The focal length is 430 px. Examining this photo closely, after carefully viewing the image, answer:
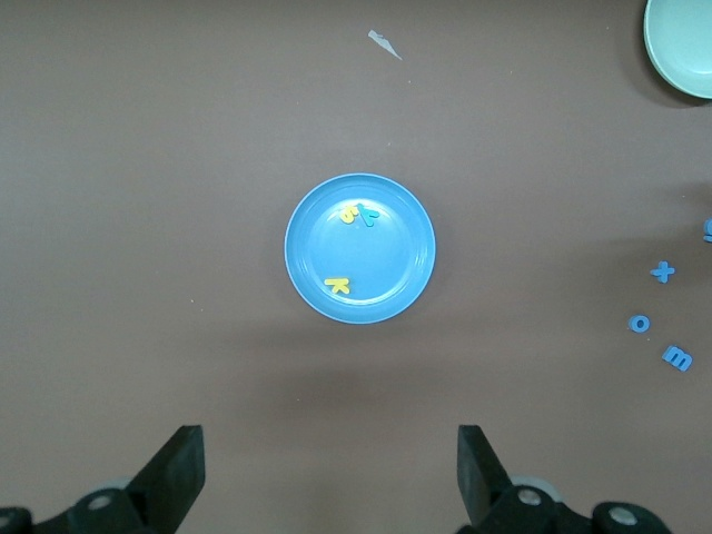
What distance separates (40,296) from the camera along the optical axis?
0.59 metres

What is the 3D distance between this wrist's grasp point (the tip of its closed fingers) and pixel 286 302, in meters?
0.44

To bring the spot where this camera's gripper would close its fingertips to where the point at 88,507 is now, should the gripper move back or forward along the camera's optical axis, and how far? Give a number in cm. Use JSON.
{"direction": "back", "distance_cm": 6.4}

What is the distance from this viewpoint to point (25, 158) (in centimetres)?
56.8

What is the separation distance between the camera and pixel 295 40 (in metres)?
0.56

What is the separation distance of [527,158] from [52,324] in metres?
0.69

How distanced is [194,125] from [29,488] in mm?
569

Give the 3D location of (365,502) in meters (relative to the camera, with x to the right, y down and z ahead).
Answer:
(0.009, 0.337, 0.626)

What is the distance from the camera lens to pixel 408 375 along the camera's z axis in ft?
1.99

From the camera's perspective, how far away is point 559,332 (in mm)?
604

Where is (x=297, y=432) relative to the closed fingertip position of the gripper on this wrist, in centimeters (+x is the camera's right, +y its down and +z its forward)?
(-7.8, 16.6, 44.9)

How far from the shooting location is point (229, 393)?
23.86 inches

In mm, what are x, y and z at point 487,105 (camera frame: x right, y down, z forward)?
(170, -222, 570)

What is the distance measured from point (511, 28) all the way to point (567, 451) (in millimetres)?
593

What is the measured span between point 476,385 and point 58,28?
2.401 feet

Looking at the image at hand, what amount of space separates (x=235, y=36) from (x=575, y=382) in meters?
0.66

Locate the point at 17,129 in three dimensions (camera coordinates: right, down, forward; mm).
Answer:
(-451, -188, 564)

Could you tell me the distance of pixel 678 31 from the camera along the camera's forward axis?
0.56 meters

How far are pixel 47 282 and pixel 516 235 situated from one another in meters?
0.65

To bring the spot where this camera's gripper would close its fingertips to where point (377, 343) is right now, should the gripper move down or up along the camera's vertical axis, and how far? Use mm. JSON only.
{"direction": "down", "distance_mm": 37}

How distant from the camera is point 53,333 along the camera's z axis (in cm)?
59.3

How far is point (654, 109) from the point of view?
0.57m
